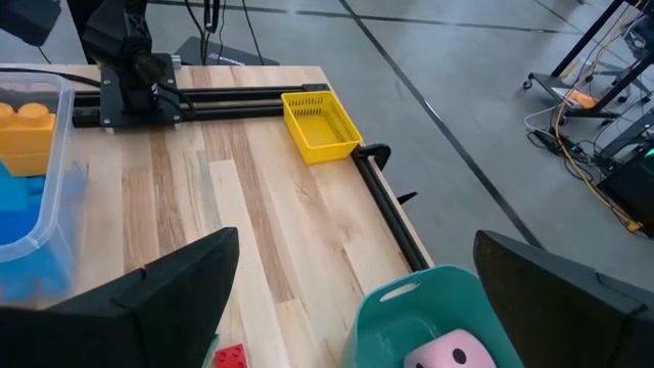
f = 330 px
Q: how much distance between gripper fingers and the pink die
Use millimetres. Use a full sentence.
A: The gap from the gripper tips to the pink die is around 349 mm.
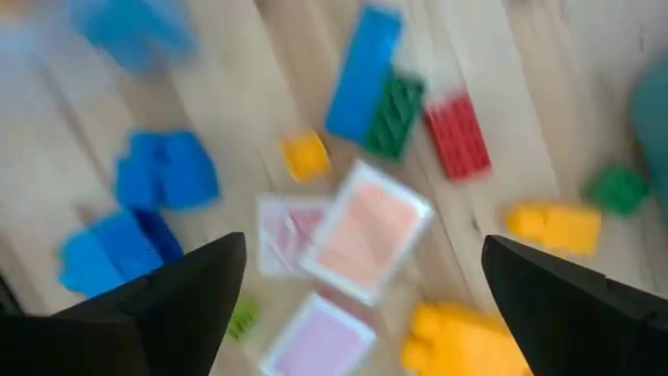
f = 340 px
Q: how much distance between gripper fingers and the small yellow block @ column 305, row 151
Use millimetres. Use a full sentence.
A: The gap from the gripper tips to the small yellow block @ column 305, row 151 is around 168 mm.
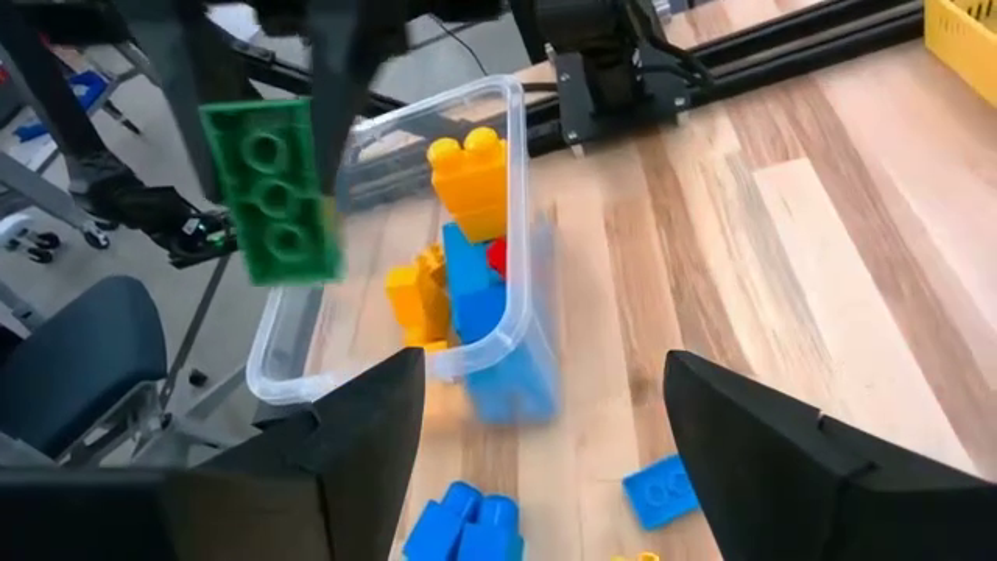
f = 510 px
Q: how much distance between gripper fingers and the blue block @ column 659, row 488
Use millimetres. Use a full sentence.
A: The gap from the gripper tips to the blue block @ column 659, row 488 is around 252 mm.
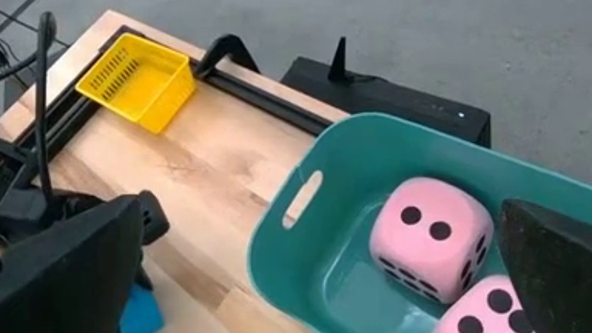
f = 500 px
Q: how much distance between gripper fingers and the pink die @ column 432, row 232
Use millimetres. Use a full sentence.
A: The gap from the gripper tips to the pink die @ column 432, row 232 is around 326 mm.
